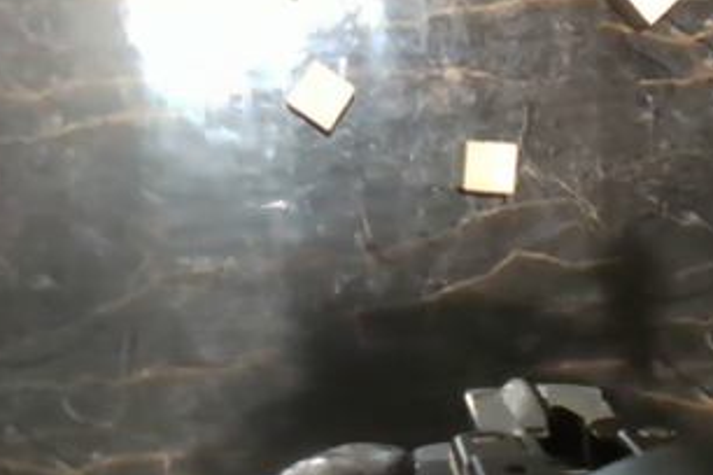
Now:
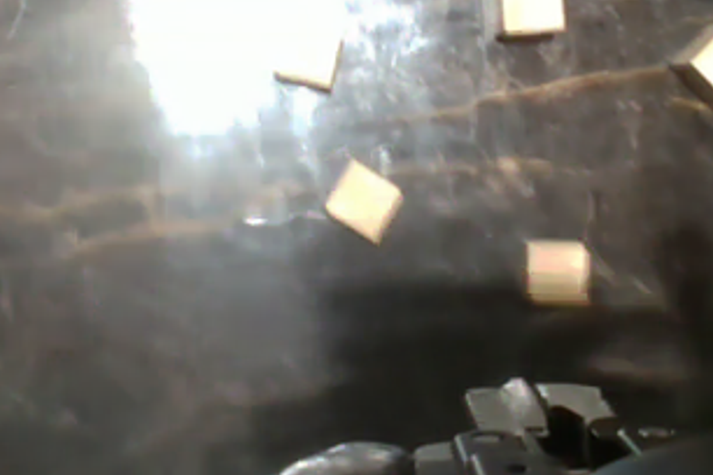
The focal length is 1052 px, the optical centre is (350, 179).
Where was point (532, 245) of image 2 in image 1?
[470, 145]
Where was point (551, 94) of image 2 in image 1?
[495, 13]
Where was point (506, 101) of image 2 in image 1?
[454, 17]
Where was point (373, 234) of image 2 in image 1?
[329, 127]
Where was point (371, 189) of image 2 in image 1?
[329, 88]
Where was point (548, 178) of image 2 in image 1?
[489, 87]
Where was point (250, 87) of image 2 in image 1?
out of view
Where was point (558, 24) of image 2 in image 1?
out of view
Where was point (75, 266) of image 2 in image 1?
[59, 146]
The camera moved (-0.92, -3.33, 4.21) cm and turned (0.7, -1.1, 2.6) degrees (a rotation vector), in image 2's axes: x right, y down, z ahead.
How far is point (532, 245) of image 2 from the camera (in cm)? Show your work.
Match in image 1: (470, 145)
Lens distortion: small
With the camera's turn undone = (470, 145) rotated by (-0.7, 1.1, -2.6) degrees = (489, 152)
Parallax in y = 152 − 245 = -93 px
Pixels from centre = 152 − 179 = -27 px
Depth = (focal length × move down − pixels from centre × move ahead) / parallax = (1052 × (-3.33) − (-27) × 4.21) / (-93) = (-3503.16 − (-113.67)) / (-93) = -3389.49 / (-93) = 36.4 cm
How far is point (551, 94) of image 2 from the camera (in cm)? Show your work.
Match in image 1: (495, 13)
Lens distortion: small
With the camera's turn undone = (495, 13) rotated by (-0.7, 1.1, -2.6) degrees = (508, 19)
Parallax in y = 19 − 94 = -75 px
Pixels from centre = 19 − 179 = -160 px
Depth = (focal length × move down − pixels from centre × move ahead) / parallax = (1052 × (-3.33) − (-160) × 4.21) / (-75) = (-3503.16 − (-673.6)) / (-75) = -2829.56 / (-75) = 37.7 cm
